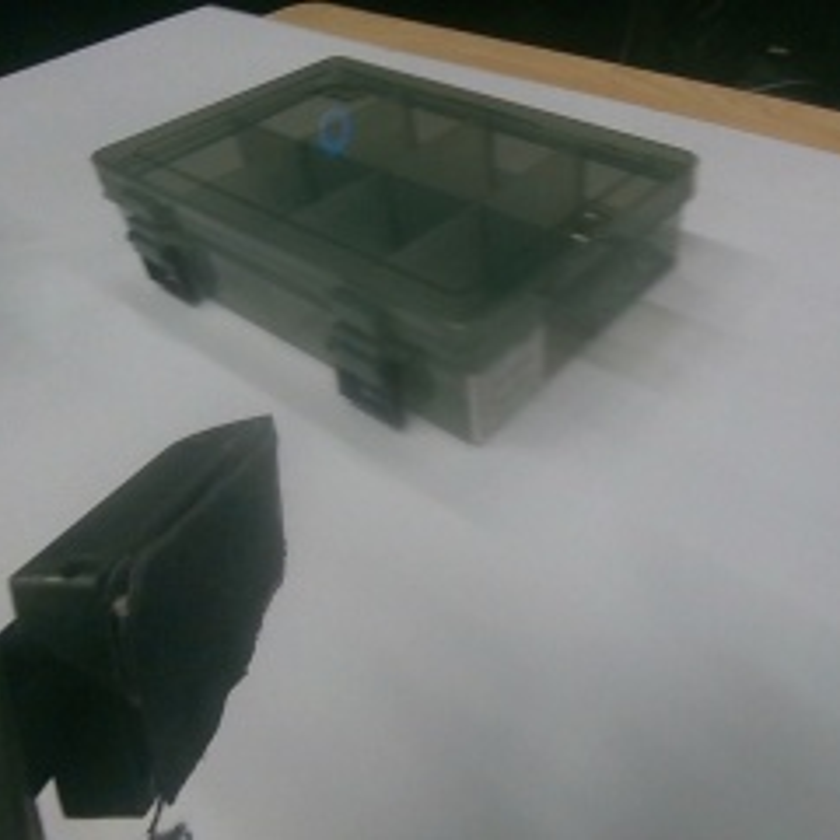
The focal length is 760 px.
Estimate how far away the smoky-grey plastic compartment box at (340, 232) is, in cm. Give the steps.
Actual span ≈ 21.3 cm
Endpoints: (96, 166), (620, 308)
Span in pixels = √((620 − 96)² + (308 − 166)²) = 543 px
Depth = focal length × actual span / span in pixels = 760 × 21.3 / 543 = 29.8 cm
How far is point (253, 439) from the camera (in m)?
0.084
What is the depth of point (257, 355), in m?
0.281
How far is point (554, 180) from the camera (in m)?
0.287
